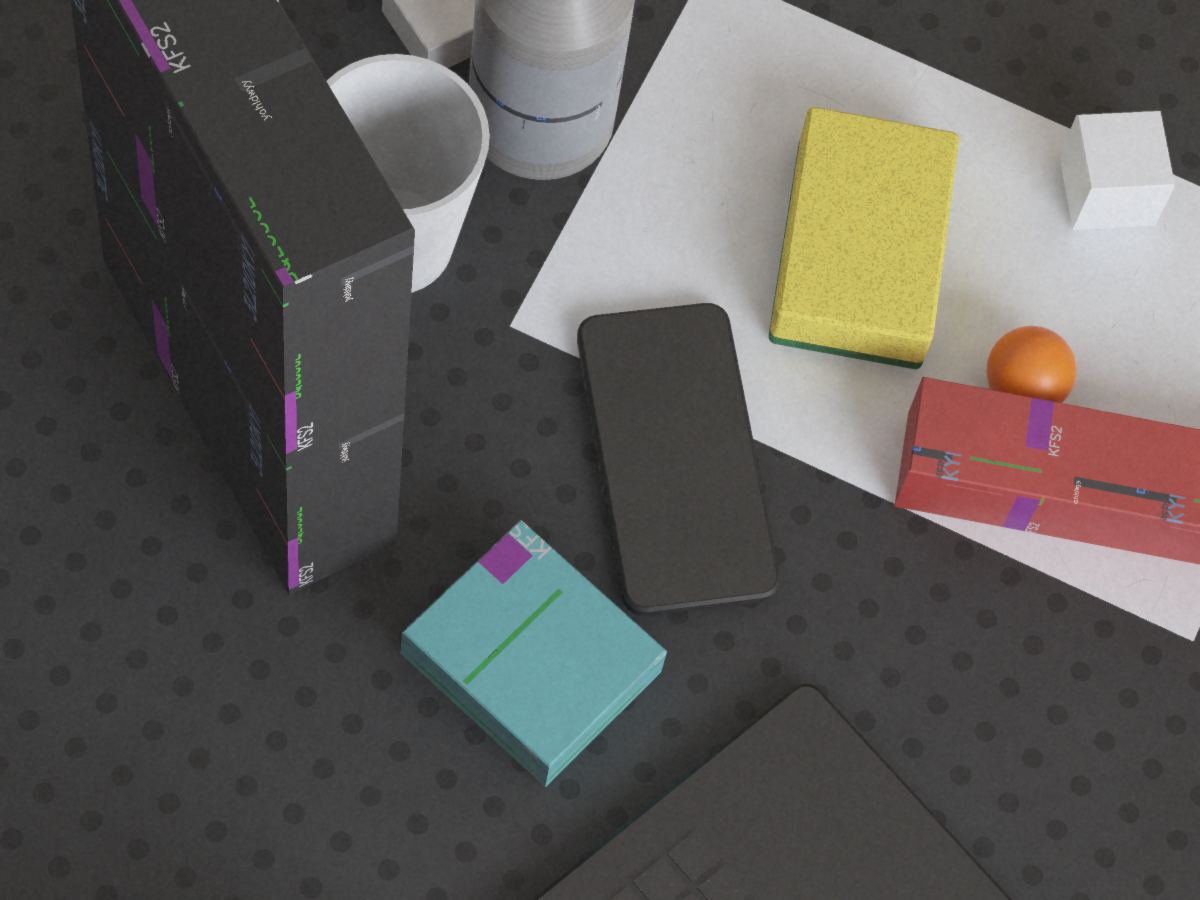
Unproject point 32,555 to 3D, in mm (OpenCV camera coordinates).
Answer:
(-243, 45, 1398)

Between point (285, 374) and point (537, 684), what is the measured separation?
0.226 m

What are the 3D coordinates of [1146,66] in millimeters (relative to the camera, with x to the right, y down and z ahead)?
(259, -182, 1543)

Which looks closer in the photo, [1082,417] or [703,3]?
[1082,417]

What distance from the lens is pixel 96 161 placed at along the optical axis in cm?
136.1

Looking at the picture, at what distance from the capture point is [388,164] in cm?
146.4

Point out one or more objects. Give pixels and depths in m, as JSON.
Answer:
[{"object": "cube", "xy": [1116, 170], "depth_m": 1.473}, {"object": "ball", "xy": [1032, 364], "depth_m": 1.430}]

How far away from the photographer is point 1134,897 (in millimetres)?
1375

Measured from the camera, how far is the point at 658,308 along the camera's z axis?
1462 millimetres

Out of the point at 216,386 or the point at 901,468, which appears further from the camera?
the point at 901,468

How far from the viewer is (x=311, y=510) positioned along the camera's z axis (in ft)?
4.357

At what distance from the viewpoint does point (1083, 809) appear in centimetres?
138.9

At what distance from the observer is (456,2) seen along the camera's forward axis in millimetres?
1498

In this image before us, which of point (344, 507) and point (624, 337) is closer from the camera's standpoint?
point (344, 507)

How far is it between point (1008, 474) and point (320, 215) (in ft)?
1.274

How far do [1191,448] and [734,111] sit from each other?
0.880 feet

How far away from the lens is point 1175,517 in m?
1.404

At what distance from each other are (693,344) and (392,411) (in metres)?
0.215
